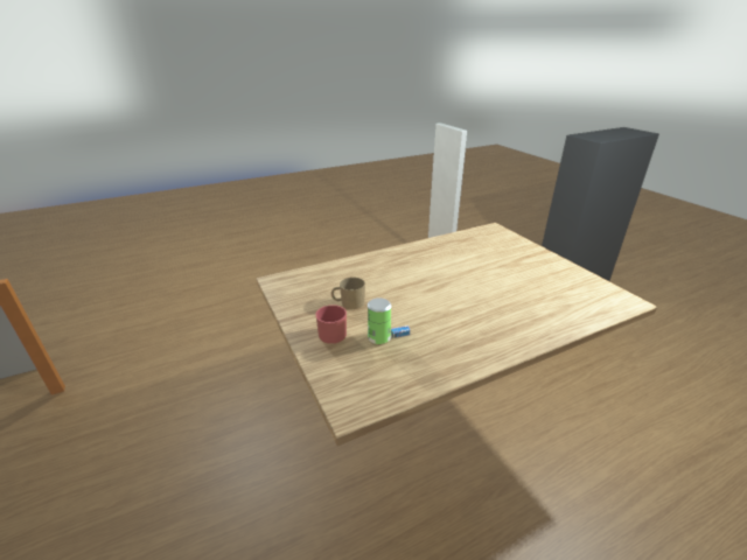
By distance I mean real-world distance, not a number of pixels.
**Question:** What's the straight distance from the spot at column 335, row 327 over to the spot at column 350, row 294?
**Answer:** About 171 millimeters

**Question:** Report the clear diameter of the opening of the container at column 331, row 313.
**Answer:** About 83 millimeters

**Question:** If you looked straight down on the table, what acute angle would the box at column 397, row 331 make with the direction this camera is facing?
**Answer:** About 74°

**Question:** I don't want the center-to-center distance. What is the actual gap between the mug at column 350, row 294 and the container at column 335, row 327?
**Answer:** About 90 millimeters

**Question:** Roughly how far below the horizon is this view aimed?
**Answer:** About 31°

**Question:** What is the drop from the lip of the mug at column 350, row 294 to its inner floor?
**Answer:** About 74 millimeters

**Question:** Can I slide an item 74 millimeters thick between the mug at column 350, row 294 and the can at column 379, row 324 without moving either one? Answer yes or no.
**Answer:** Yes

